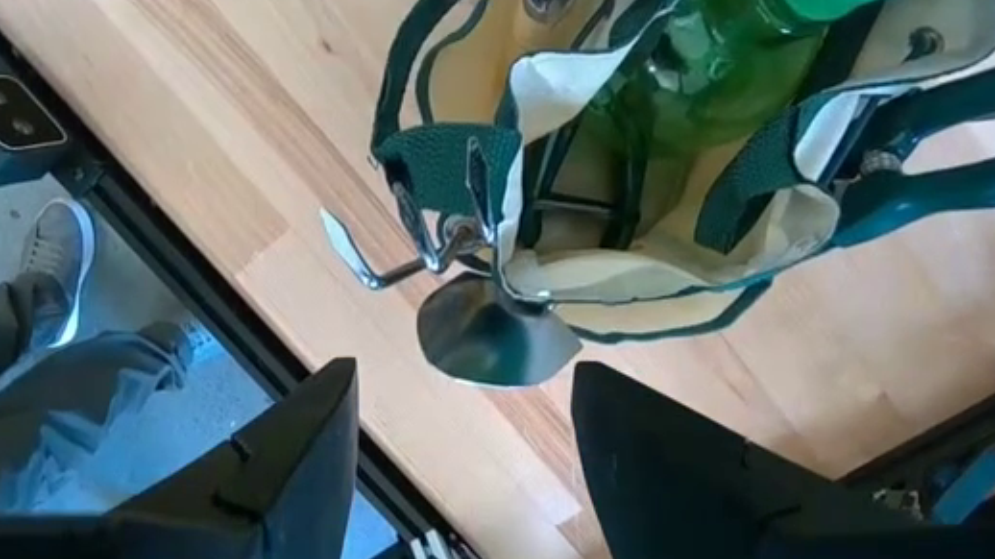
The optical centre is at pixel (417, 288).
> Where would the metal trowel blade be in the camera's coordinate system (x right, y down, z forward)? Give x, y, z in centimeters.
(2.3, 1.4, 17.4)
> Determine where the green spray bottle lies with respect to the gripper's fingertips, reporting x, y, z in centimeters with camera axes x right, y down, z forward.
(8.6, -9.3, 9.6)
